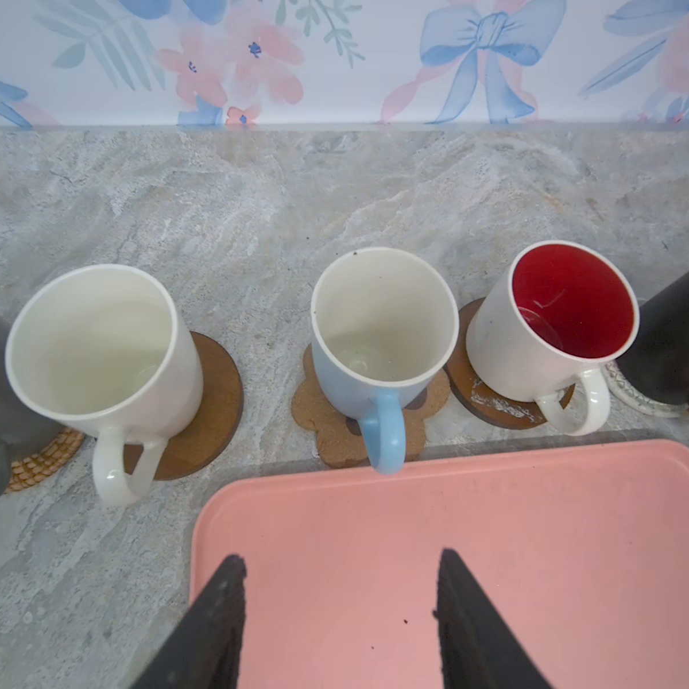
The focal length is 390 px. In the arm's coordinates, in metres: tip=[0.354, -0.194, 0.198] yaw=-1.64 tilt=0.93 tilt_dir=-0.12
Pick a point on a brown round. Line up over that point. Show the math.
Brown round: pixel (488, 406)
Where the gripper would land: (319, 561)
Offset right in the picture: about 0.128 m
Offset up in the picture: about 0.097 m
Picture right, in the arm's axes = (cos(yaw), sin(yaw)) = (cos(-1.64), sin(-1.64)) = (-0.069, -0.998)
Picture up, in the arm's axes = (-sin(yaw), cos(yaw)) = (0.998, -0.069)
Move = offset right * picture right + offset up * picture up = 0.128 * (-0.069, -0.998) + 0.097 * (0.998, -0.069) = (0.088, -0.134) m
Target = tip + move = (0.354, -0.194) + (0.088, -0.134) = (0.442, -0.328) m
Length of the move = sqrt(0.088^2 + (-0.134)^2) = 0.160 m
Lined up to begin with (within 0.02 m)? 0.160 >= 0.02, so no
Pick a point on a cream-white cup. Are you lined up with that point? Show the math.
Cream-white cup: pixel (101, 352)
Where the gripper would land: (319, 561)
Offset right in the picture: about -0.141 m
Offset up in the picture: about 0.112 m
Picture right, in the arm's axes = (cos(yaw), sin(yaw)) = (cos(-1.64), sin(-1.64)) = (-0.069, -0.998)
Picture up, in the arm's axes = (-sin(yaw), cos(yaw)) = (0.998, -0.069)
Move = offset right * picture right + offset up * picture up = -0.141 * (-0.069, -0.998) + 0.112 * (0.998, -0.069) = (0.122, 0.133) m
Target = tip + move = (0.354, -0.194) + (0.122, 0.133) = (0.476, -0.061) m
Length of the move = sqrt(0.122^2 + 0.133^2) = 0.180 m
Lined up (within 0.02 m)? 0.180 >= 0.02, so no
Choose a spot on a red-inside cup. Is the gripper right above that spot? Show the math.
Red-inside cup: pixel (560, 316)
Where the gripper would land: (319, 561)
Offset right in the picture: about 0.182 m
Offset up in the picture: about 0.155 m
Picture right, in the arm's axes = (cos(yaw), sin(yaw)) = (cos(-1.64), sin(-1.64)) = (-0.069, -0.998)
Picture up, in the arm's axes = (-sin(yaw), cos(yaw)) = (0.998, -0.069)
Move = offset right * picture right + offset up * picture up = 0.182 * (-0.069, -0.998) + 0.155 * (0.998, -0.069) = (0.142, -0.192) m
Target = tip + move = (0.354, -0.194) + (0.142, -0.192) = (0.496, -0.386) m
Length of the move = sqrt(0.142^2 + (-0.192)^2) = 0.239 m
Lined up (within 0.02 m)? 0.239 >= 0.02, so no
